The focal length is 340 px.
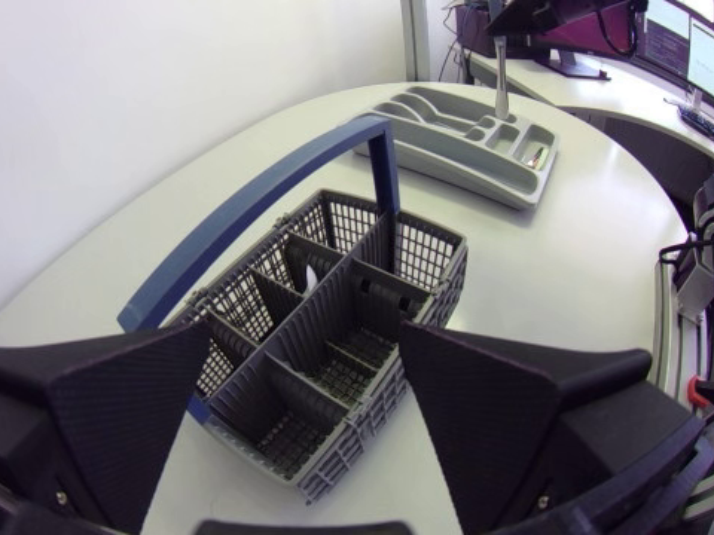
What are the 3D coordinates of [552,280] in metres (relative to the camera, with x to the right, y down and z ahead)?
(0.245, 0.020, 0.369)

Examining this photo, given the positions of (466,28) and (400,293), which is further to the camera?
(466,28)

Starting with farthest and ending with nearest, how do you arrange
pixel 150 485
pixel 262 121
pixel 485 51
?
1. pixel 485 51
2. pixel 262 121
3. pixel 150 485

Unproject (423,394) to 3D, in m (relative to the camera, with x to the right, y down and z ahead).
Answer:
(0.020, 0.038, 0.094)

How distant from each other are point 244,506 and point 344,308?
0.198m

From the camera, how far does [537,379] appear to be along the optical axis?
51 mm

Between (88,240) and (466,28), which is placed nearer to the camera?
(88,240)

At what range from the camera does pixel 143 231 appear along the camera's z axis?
1.616ft

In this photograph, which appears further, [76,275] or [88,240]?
[88,240]

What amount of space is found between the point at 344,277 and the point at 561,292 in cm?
27.8

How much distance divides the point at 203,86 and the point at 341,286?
0.621 meters

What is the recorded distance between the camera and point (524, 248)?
1.333ft

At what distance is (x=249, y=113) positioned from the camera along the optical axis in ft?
2.425

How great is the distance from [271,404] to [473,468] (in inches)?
8.09

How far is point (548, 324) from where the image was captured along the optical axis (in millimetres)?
330

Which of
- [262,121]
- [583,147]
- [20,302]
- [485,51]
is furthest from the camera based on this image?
[485,51]

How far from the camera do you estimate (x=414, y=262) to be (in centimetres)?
31.1

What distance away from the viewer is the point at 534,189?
452 mm

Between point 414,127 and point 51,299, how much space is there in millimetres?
705

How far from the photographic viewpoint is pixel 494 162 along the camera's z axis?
1.629 ft

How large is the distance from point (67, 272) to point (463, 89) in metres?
1.030

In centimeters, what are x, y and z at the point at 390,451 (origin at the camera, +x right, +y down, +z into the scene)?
(3.4, 15.9, 26.2)

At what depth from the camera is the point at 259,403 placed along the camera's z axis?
0.227 m
